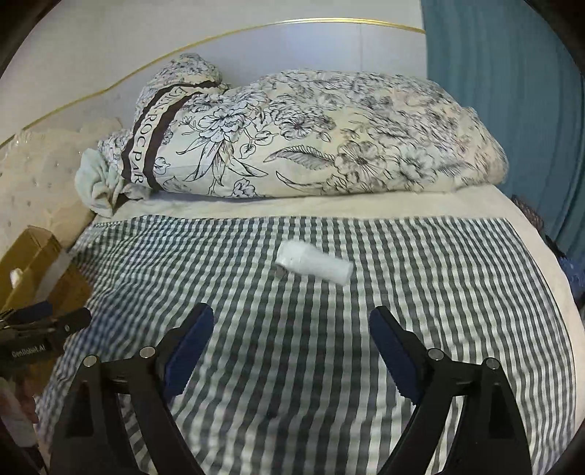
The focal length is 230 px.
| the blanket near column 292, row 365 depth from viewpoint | 209 mm |
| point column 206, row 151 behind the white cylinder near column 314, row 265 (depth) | 130 mm |
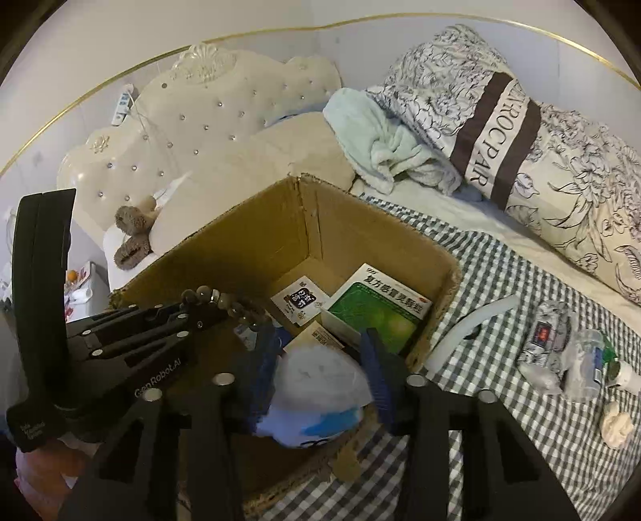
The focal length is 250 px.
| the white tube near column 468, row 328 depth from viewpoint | 276 mm |
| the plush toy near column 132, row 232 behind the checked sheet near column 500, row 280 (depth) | 138 mm |
